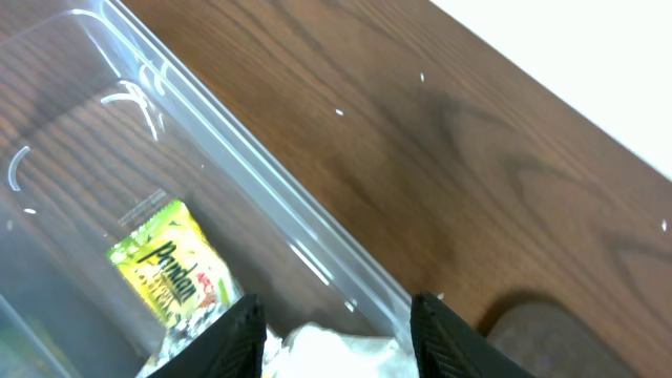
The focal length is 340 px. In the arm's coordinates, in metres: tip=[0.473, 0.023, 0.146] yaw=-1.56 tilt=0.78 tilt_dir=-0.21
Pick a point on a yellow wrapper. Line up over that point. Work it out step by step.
Yellow wrapper: at (166, 260)
Where the gripper would land: (290, 299)
Error right in the picture ≈ -0.082 m
Error up in the picture ≈ 0.023 m
Picture right, in the arm's axes = (cos(yaw), sin(yaw)) = (cos(-1.56), sin(-1.56)) = (0.011, -1.000)
Picture up, in the arm's axes = (-sin(yaw), cos(yaw)) = (1.000, 0.011)
Move = error right * picture right + error up * picture up = -0.082 * (0.011, -1.000) + 0.023 * (1.000, 0.011) = (0.022, 0.082) m
New position = tip + move = (0.473, 0.023) + (0.022, 0.082) = (0.495, 0.105) m
Length of the move = sqrt(0.022^2 + 0.082^2) = 0.085 m
Lined up before moving (within 0.02 m)? 0.085 >= 0.02, so no
